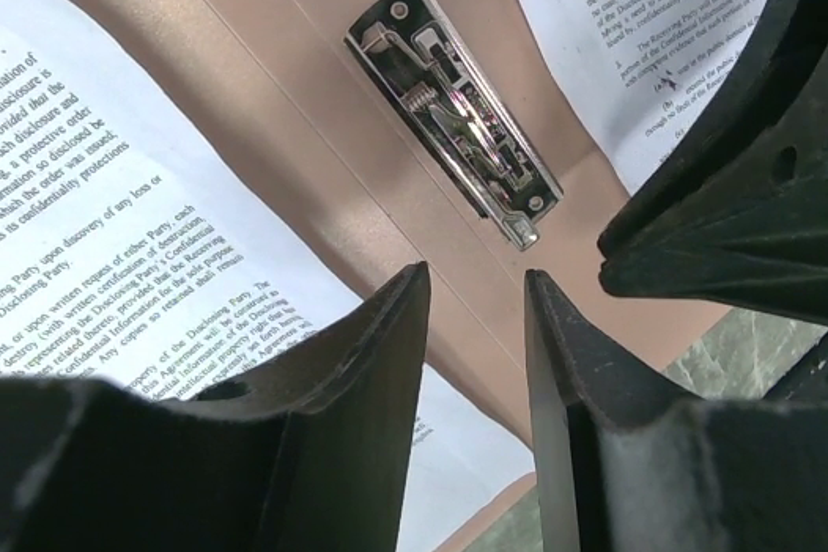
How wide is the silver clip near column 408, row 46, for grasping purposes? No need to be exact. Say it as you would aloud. Three centimetres
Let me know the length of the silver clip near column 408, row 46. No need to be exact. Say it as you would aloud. Ten centimetres
